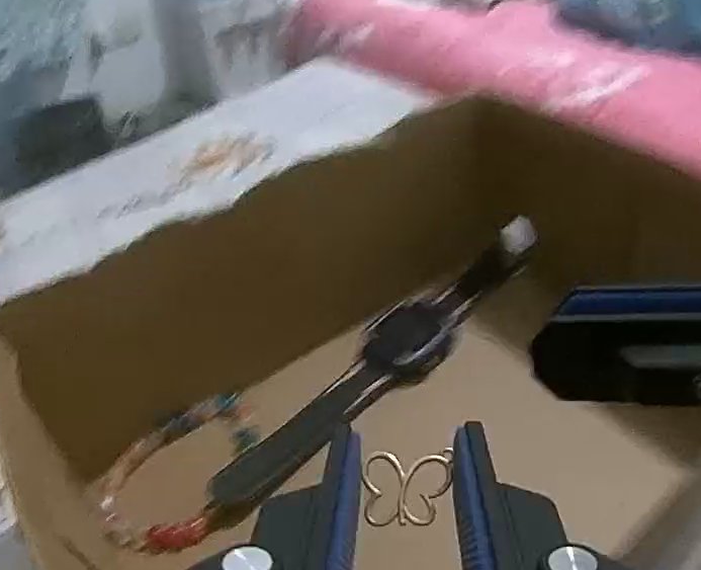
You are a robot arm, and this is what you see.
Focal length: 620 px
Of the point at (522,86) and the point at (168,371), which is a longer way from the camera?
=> The point at (522,86) is deeper.
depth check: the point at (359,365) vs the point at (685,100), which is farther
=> It would be the point at (685,100).
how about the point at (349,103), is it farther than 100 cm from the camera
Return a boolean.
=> false
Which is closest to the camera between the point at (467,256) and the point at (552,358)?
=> The point at (552,358), I think.
